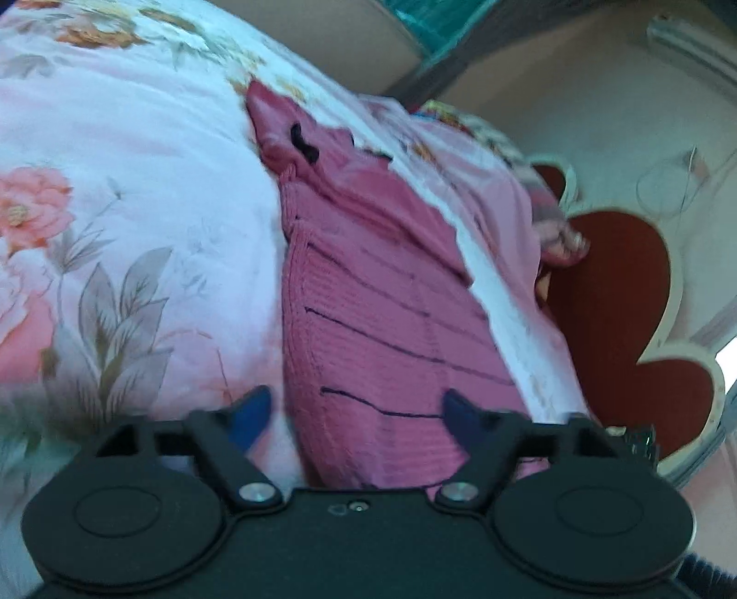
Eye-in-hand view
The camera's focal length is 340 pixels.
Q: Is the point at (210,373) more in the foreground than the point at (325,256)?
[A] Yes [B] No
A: [A] Yes
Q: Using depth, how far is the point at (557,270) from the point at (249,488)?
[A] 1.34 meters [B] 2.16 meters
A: [A] 1.34 meters
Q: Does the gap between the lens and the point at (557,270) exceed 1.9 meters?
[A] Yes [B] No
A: [B] No
